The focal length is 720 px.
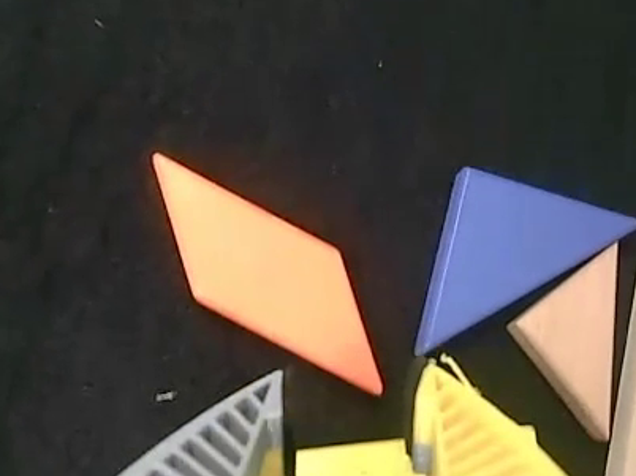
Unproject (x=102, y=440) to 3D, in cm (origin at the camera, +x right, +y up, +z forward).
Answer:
(-4.8, -4.5, 15.8)

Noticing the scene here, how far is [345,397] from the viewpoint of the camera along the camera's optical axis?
0.545 ft

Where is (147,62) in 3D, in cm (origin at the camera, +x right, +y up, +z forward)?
(-4.2, 4.3, 18.1)

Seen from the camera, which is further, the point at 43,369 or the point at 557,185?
the point at 557,185

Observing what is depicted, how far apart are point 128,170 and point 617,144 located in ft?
0.408

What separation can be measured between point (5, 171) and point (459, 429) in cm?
12.0

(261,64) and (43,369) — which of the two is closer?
(43,369)

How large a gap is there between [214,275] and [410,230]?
4.9cm

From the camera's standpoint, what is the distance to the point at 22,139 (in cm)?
17.3

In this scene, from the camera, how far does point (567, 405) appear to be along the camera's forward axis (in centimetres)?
17.1

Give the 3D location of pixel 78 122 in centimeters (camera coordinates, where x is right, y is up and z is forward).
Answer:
(-5.7, 2.7, 17.5)

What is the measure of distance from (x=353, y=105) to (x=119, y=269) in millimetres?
70

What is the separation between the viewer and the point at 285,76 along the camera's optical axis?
0.603ft

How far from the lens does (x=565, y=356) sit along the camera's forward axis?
0.552ft

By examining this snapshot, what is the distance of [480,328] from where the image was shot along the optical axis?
173 mm

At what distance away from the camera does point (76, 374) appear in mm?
161

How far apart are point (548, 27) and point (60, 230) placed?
0.443 ft

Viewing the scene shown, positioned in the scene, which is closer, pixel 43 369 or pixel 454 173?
pixel 43 369

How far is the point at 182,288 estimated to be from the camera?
16.8 centimetres

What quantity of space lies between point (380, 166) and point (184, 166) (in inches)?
1.89

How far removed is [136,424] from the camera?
160 mm
